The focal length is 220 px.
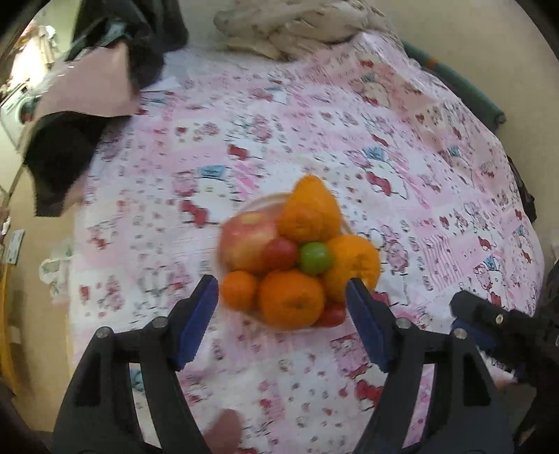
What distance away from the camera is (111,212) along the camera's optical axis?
0.925ft

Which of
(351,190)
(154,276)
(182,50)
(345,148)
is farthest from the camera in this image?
(182,50)

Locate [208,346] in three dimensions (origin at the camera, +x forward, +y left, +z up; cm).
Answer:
(21.8, 8.8, -14.7)

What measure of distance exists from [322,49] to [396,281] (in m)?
0.790

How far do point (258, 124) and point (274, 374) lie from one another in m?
0.456

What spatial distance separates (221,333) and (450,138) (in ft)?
2.388

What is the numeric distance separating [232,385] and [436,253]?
38.1 centimetres

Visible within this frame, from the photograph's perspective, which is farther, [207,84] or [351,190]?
[207,84]

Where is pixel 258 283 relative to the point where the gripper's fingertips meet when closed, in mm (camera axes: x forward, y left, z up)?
(93, 24, -28)

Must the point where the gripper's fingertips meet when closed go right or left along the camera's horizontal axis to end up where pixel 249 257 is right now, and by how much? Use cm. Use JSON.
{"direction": "left", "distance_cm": 3.3}

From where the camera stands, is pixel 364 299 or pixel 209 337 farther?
pixel 209 337

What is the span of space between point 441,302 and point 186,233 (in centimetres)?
41.6

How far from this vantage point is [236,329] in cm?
23.8

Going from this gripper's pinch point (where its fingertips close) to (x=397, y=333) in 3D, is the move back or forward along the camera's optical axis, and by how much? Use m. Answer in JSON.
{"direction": "back", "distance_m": 0.061}

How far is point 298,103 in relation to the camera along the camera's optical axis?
485 millimetres

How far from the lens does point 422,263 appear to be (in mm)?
301

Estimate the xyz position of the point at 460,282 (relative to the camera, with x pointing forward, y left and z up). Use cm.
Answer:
(28.0, -32.8, -10.7)

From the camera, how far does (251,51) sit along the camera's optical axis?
29.54 inches

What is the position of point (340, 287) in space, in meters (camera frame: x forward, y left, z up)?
(0.214, -0.062, -0.067)

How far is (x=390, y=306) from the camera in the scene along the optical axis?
0.274m

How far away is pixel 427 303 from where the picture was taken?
0.871ft

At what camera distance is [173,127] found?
0.394m

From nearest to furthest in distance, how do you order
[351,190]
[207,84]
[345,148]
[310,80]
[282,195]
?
[282,195] → [351,190] → [345,148] → [207,84] → [310,80]

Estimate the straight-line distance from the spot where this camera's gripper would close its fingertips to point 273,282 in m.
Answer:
0.080

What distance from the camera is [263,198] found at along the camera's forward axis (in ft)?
1.048

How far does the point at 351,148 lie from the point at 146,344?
0.459 m

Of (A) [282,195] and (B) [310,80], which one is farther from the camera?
(B) [310,80]
